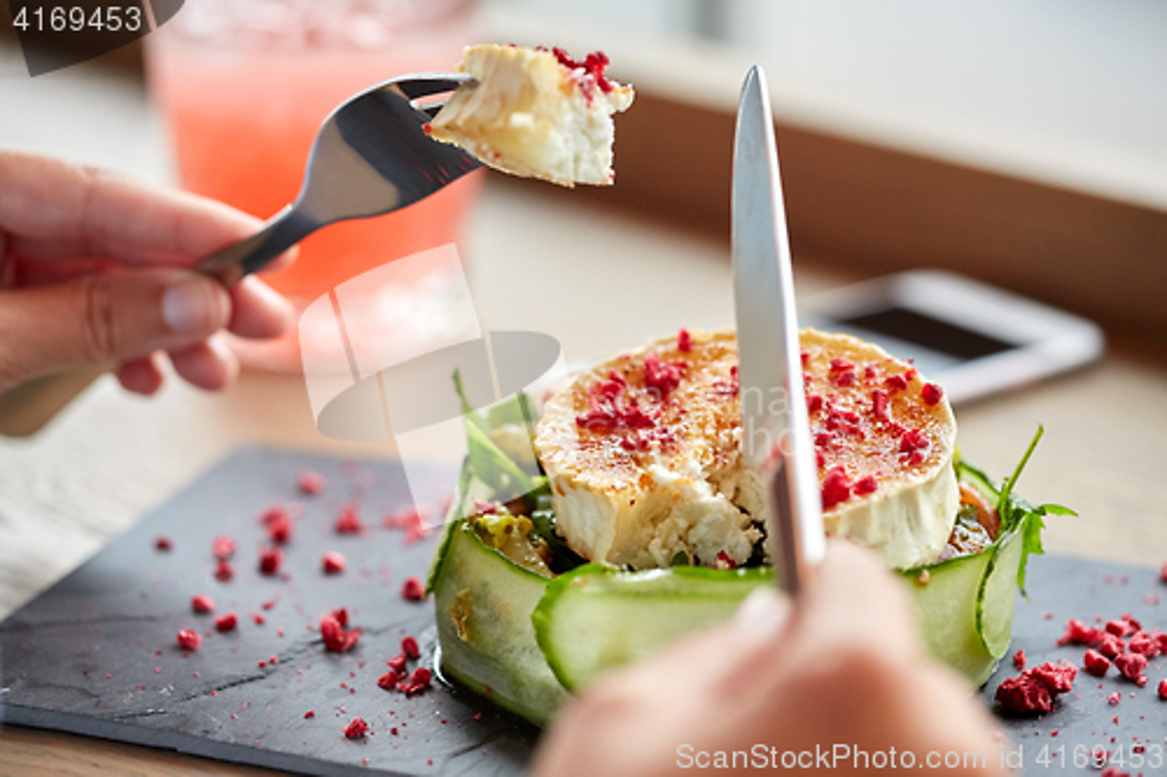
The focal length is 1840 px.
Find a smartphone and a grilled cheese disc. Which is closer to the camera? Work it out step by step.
Smartphone: at (960, 330), depth ≈ 60.3 cm
Grilled cheese disc: at (699, 474), depth ≈ 37.8 cm
Depths: 37.8 < 60.3
Closer: grilled cheese disc
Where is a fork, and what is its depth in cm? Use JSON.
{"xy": [360, 169], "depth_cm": 43.0}
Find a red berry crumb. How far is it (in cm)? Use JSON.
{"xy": [1037, 687], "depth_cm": 38.2}
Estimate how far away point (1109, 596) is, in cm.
43.4
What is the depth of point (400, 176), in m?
0.429
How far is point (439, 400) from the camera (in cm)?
41.9
